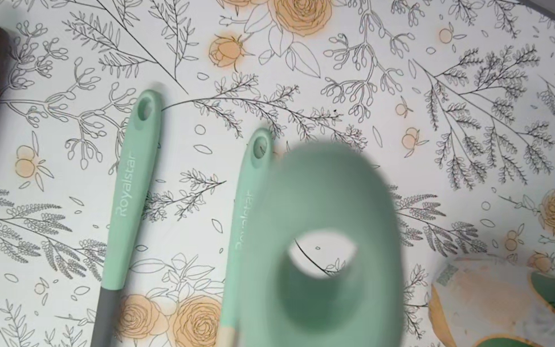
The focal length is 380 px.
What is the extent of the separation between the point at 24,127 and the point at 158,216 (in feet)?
0.30

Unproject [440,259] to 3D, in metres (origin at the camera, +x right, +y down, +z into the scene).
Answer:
(0.113, 0.055, 0.250)

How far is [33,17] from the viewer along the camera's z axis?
246 millimetres

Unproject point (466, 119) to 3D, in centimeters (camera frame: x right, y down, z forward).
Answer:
(13.0, -3.3, 25.3)

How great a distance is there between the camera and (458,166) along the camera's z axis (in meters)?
0.25

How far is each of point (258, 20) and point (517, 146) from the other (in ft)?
0.63

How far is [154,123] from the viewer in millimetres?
239

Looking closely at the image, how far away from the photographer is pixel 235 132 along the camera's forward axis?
24.7 cm

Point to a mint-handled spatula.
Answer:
(323, 334)

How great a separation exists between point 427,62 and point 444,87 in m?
0.02

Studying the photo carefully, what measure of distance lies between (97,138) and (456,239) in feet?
0.78

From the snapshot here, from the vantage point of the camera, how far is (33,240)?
242mm

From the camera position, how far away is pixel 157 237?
244 mm

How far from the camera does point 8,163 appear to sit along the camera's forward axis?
0.798 feet

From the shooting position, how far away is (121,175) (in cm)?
23.9
